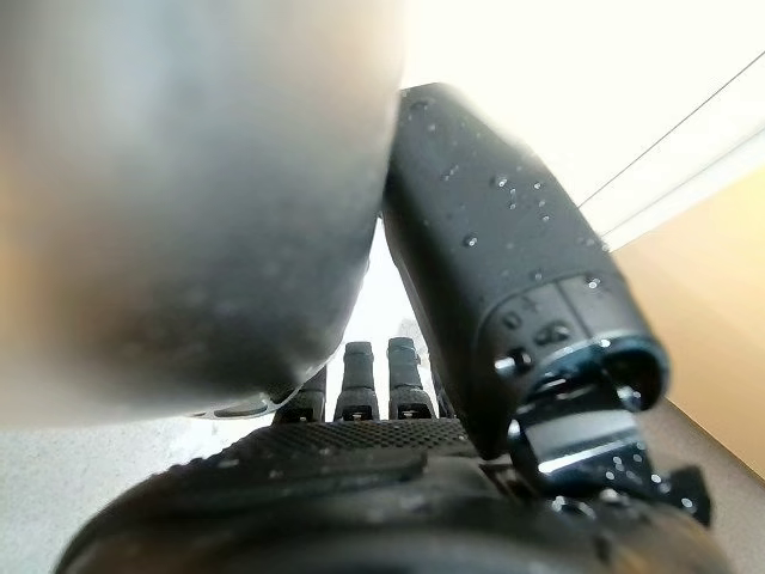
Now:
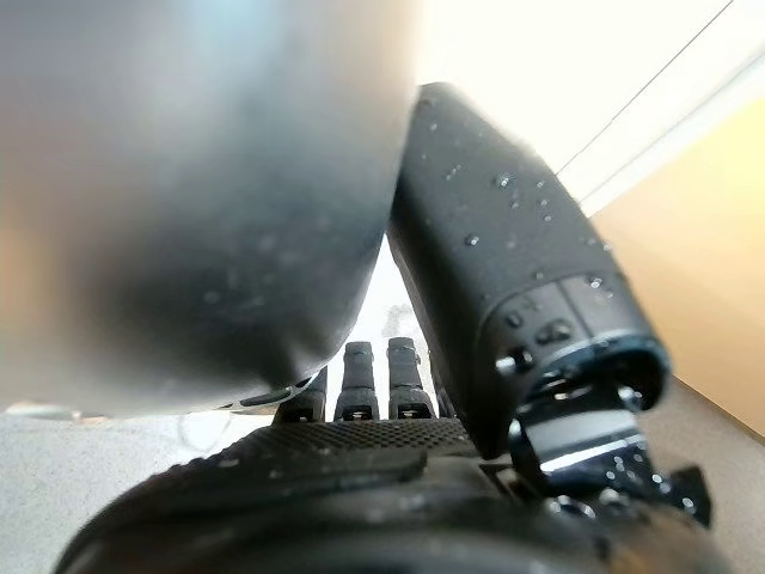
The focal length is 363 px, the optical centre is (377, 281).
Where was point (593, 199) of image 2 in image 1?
[616, 234]
